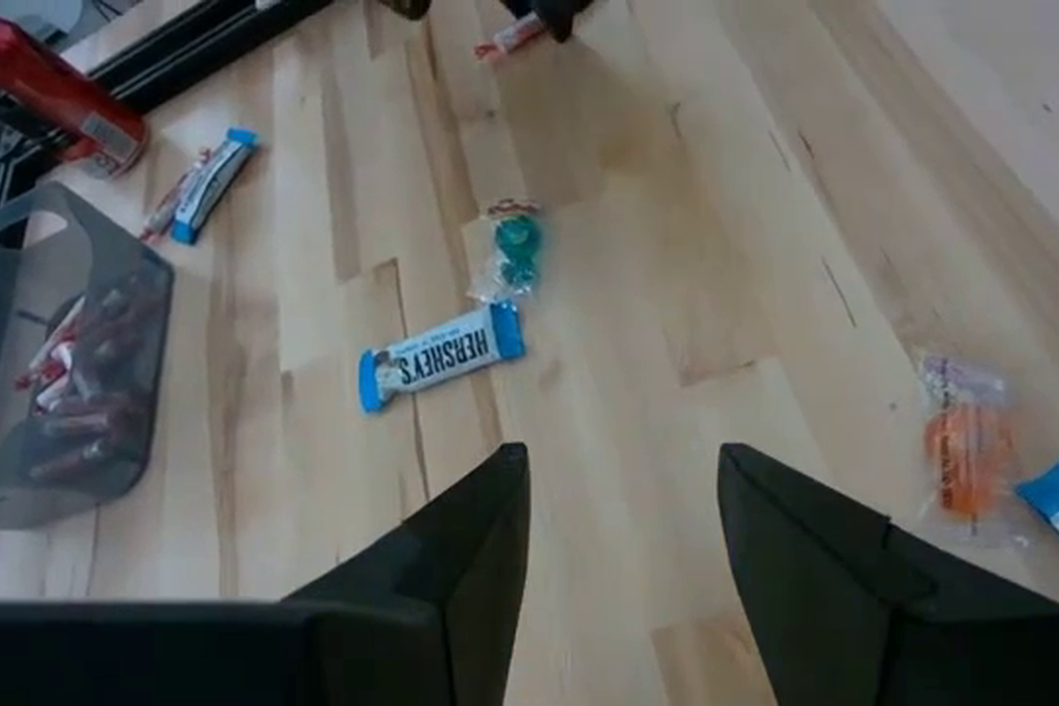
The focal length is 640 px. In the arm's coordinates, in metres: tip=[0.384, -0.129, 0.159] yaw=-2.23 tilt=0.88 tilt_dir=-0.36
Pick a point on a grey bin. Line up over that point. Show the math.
Grey bin: pixel (10, 479)
Where the gripper would land: (738, 587)
Gap right in the picture ≈ -0.365 m
Gap up in the picture ≈ 0.064 m
Picture right, in the arm's axes = (cos(yaw), sin(yaw)) = (cos(-2.23), sin(-2.23)) = (-0.612, -0.790)
Picture up, in the arm's axes = (-sin(yaw), cos(yaw)) = (0.790, -0.612)
Move = gap right · picture right + gap up · picture up = -0.365 · (-0.612, -0.790) + 0.064 · (0.790, -0.612) = (0.274, 0.249) m
New position = tip + move = (0.384, -0.129) + (0.274, 0.249) = (0.658, 0.120) m
Length of the move = √(0.274² + 0.249²) = 0.370 m
Lined up already (within 0.02 m)? 0.370 ≥ 0.02, so no
